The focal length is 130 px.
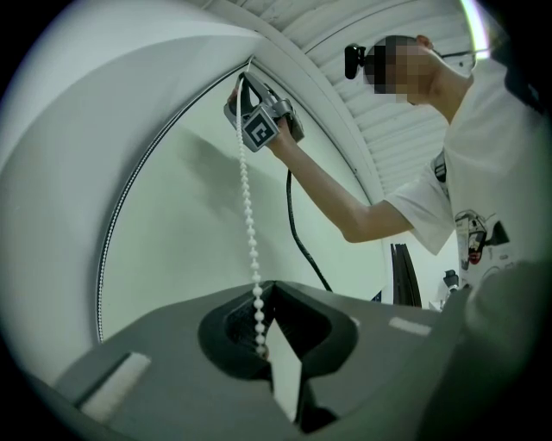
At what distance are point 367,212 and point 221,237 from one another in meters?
0.332

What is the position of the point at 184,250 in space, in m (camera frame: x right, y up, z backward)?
(-0.174, -0.060, -0.214)

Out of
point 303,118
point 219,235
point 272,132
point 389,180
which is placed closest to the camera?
point 272,132

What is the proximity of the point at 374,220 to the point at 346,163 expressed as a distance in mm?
1498

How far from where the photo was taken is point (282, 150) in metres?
0.248

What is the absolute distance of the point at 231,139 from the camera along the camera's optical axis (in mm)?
353

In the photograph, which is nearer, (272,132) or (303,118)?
(272,132)

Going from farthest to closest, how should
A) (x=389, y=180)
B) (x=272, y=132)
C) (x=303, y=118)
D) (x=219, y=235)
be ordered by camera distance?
(x=389, y=180) → (x=303, y=118) → (x=219, y=235) → (x=272, y=132)

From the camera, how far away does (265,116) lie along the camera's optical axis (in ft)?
0.606

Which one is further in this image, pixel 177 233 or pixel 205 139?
pixel 205 139

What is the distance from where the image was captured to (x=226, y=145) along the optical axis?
33.5cm

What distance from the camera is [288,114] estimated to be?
22.0 cm

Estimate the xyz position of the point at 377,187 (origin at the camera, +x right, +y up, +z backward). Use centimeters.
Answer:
(185.8, 57.7, -201.0)

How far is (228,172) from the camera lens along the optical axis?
32.2cm

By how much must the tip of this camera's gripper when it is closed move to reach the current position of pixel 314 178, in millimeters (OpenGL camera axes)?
(72, 137, -149)

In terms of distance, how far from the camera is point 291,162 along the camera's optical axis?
10.12 inches

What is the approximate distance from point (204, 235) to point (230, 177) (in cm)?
16.5

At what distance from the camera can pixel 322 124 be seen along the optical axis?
1024 millimetres

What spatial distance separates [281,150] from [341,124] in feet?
4.364

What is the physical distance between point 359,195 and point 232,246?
5.576 ft

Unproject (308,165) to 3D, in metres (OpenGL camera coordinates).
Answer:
(0.067, 0.110, -0.255)

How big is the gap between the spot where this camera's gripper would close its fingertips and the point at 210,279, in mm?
198

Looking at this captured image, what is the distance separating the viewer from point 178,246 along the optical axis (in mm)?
208

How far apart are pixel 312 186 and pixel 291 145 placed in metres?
0.097

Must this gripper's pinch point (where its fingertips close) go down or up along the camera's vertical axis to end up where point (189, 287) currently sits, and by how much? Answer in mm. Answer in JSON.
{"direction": "down", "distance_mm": 76}

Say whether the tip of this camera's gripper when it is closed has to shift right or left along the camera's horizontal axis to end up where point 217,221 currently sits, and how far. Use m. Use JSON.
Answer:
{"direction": "left", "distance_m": 0.137}

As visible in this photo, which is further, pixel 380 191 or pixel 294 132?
pixel 380 191
